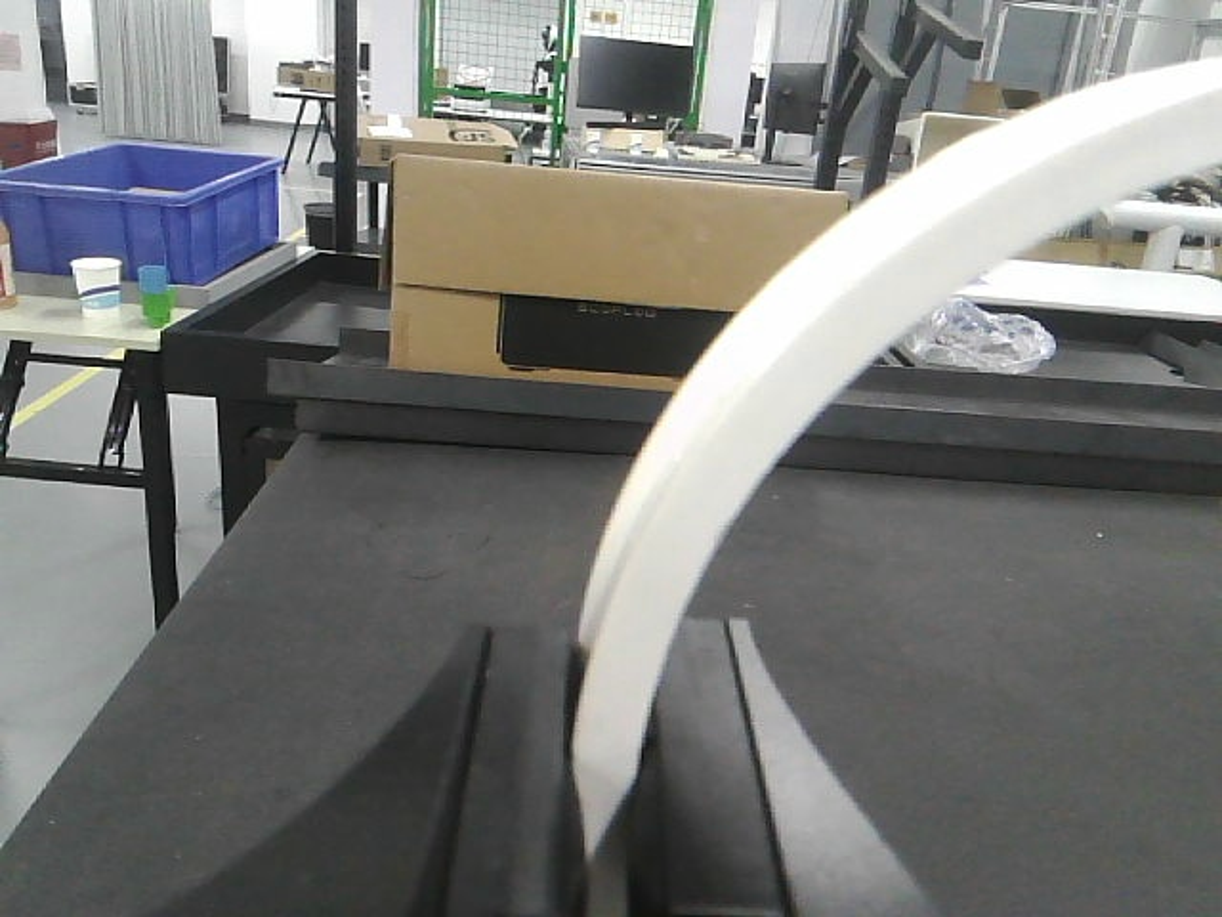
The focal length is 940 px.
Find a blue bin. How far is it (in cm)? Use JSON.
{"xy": [193, 211], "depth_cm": 146.4}
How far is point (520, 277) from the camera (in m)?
0.948
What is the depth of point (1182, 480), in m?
1.023
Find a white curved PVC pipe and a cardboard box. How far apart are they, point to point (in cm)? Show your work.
White curved PVC pipe: at (1020, 180), depth ≈ 8.3 cm
Cardboard box: at (558, 276), depth ≈ 95.0 cm
Offset across the image ≈ 14.0 cm
Depth offset = 95.0 - 8.3 = 86.7 cm
Straight-line distance = √(offset across the image² + depth offset²) = √(14.0² + 86.7²) = 87.8 cm
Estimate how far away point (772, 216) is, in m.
0.943
